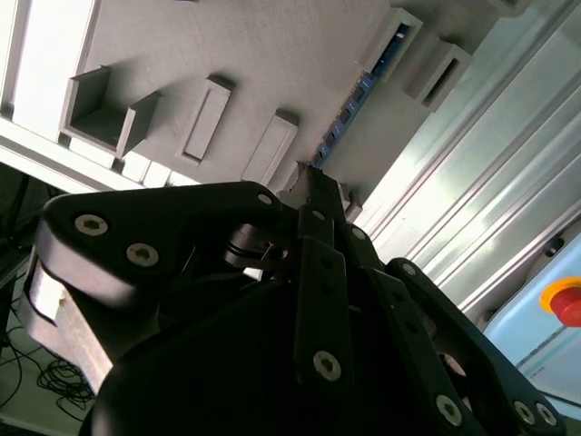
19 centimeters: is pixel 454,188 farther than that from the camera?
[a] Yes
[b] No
[a]
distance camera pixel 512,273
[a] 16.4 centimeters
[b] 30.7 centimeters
[b]
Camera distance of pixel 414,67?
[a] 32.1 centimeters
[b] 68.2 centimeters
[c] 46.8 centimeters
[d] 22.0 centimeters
[d]
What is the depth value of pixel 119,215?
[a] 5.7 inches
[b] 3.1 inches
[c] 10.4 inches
[b]
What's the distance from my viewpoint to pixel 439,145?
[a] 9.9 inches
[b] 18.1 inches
[a]
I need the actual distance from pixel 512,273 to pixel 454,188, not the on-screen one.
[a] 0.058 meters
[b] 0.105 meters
[b]
